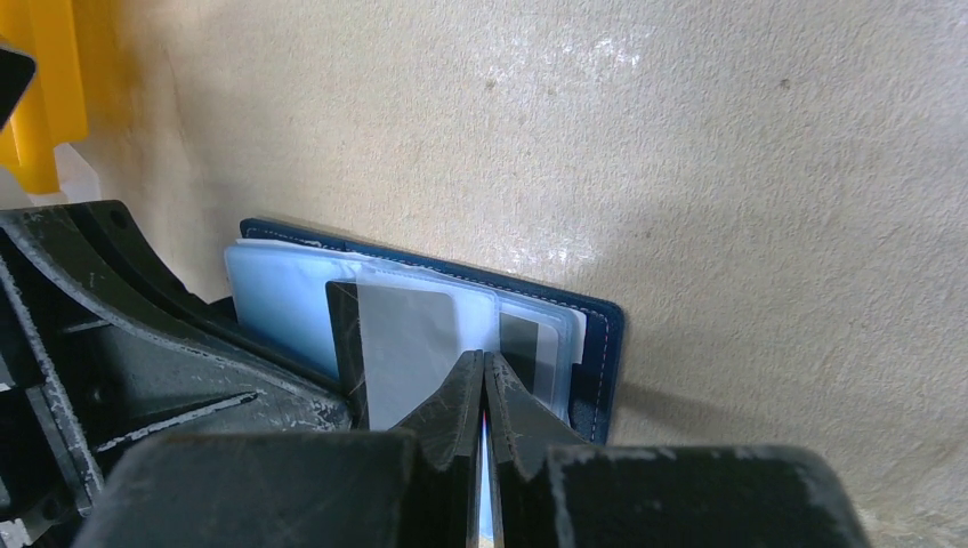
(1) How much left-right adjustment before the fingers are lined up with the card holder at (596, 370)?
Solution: Right by 3.1 cm
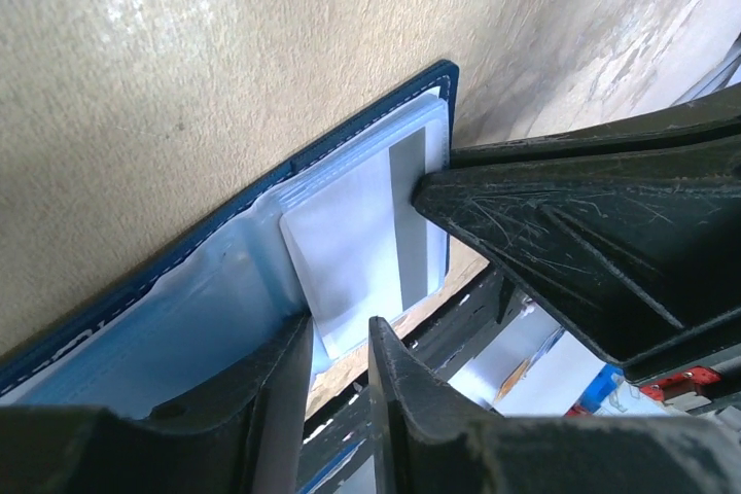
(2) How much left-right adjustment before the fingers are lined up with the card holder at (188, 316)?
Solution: Left by 3.4 cm
